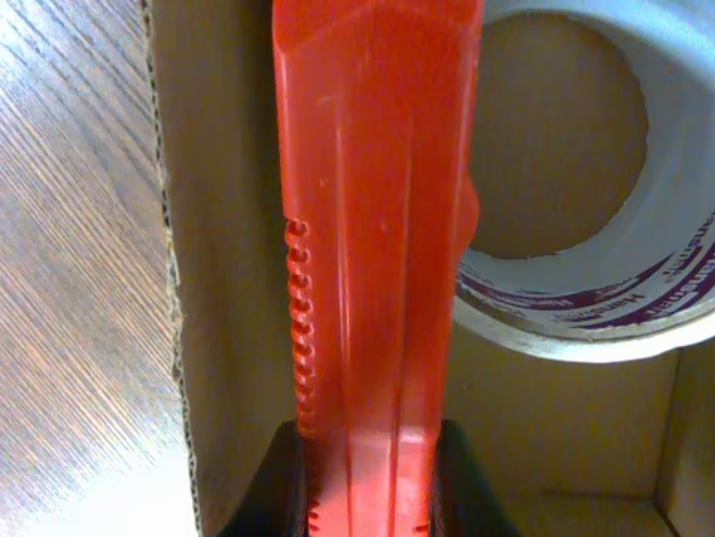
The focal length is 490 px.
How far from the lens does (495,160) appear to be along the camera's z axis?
15.8 centimetres

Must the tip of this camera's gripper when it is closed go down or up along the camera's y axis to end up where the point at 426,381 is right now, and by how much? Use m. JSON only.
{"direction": "up", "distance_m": 0.018}

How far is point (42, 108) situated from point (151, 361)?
3.89 inches

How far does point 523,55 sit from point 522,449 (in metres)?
0.14

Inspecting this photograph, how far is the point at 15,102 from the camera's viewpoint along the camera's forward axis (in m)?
0.17

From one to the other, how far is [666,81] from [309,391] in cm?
13.3

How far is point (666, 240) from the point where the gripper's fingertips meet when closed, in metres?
0.09

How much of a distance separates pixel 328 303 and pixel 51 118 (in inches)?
6.18

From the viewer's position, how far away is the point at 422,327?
6.7 cm

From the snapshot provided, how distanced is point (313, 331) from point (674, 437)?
0.549 ft

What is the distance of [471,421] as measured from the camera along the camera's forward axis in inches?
7.16

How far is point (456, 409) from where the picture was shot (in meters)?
0.18

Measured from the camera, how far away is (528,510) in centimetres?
18.1

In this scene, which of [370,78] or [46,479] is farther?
[46,479]

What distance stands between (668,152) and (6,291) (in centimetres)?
23.7

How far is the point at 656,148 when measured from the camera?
0.15 meters

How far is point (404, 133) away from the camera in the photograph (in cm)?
5.8

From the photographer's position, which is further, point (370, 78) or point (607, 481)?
point (607, 481)

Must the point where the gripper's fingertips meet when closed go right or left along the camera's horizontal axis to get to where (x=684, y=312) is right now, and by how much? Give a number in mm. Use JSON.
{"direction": "right", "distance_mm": 61}

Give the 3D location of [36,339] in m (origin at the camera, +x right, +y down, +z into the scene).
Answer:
(-0.127, 0.028, 0.194)

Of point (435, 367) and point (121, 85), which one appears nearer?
point (435, 367)

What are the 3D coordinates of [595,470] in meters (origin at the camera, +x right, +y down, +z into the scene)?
(0.092, 0.078, 0.182)

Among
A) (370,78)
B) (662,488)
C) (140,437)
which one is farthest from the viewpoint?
(140,437)

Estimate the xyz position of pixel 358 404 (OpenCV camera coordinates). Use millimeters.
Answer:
(0, 20, 72)

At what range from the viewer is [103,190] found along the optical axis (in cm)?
17.5

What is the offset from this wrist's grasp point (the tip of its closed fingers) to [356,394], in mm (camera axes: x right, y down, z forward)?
(-3, -16, -24)

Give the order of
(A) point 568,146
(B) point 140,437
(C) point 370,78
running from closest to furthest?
(C) point 370,78, (A) point 568,146, (B) point 140,437
